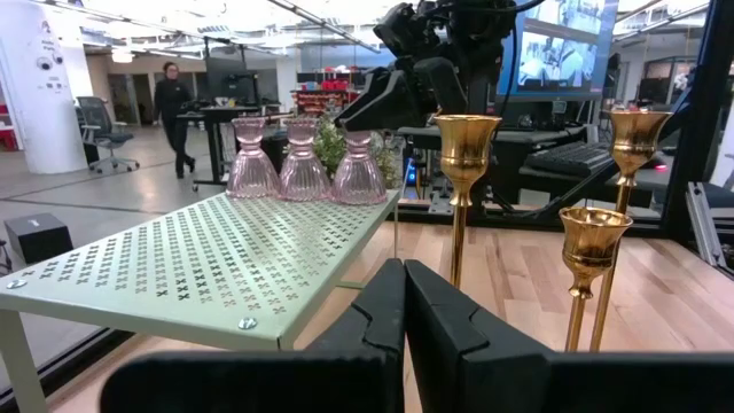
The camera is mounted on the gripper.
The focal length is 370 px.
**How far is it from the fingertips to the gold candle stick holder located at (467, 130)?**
9.5 cm

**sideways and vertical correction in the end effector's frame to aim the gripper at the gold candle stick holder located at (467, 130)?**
right 3.6 cm / up 3.1 cm

